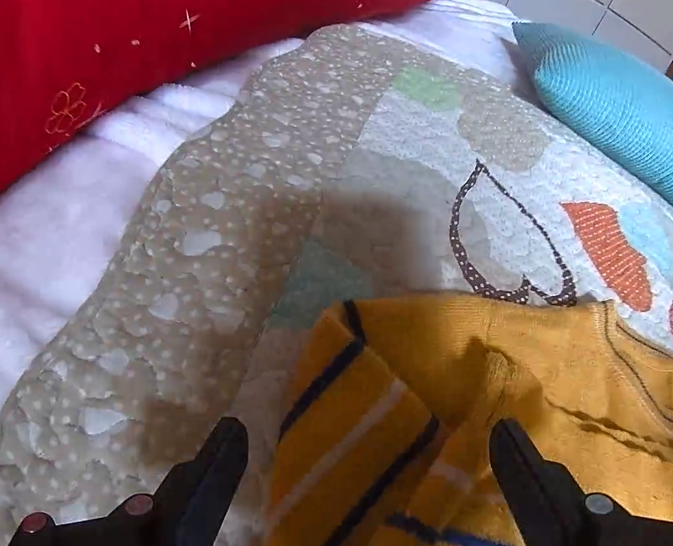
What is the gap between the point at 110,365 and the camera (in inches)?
5.52

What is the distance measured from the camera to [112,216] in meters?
0.185

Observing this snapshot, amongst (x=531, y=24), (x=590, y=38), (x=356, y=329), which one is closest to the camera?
(x=356, y=329)

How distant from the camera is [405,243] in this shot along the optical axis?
0.722ft

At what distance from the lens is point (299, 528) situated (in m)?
0.108

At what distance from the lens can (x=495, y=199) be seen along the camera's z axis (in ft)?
0.889

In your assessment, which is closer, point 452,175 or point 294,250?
point 294,250

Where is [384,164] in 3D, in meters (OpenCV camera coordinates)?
(0.030, -0.072, 0.256)

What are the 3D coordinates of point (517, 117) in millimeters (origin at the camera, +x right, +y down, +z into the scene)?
(175, -160, 349)

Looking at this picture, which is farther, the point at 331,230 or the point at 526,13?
the point at 526,13

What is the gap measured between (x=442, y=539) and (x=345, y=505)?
32 mm

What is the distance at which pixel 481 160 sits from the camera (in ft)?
0.962

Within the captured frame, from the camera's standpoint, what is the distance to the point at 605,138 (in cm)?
35.8

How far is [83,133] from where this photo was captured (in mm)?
225

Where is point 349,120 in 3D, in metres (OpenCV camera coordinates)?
(0.008, -0.111, 0.276)

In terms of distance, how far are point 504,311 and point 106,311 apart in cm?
18.9

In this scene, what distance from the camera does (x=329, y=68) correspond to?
0.322m

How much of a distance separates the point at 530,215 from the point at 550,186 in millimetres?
55

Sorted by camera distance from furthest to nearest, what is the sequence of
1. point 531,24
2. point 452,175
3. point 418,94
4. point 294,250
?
point 531,24, point 418,94, point 452,175, point 294,250

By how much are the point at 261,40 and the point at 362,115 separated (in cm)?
13.0

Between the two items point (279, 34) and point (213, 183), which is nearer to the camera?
point (213, 183)

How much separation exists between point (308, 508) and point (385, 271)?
0.125 m

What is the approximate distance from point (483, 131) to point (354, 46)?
160mm
